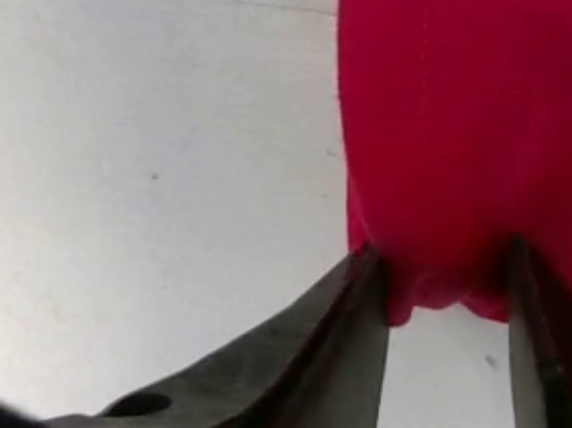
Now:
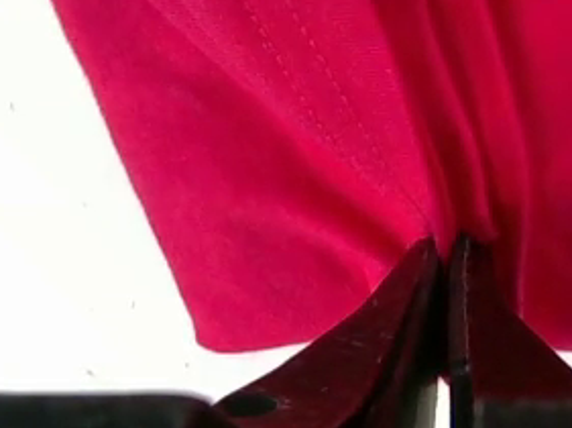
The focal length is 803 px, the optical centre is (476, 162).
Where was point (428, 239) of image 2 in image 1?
moved
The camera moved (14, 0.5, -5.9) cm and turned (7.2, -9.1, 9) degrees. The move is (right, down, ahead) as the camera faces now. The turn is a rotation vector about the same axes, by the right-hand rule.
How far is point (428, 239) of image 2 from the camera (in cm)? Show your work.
Same point in image 1: it moved, so can't triangulate
Depth ≈ 13.5 cm
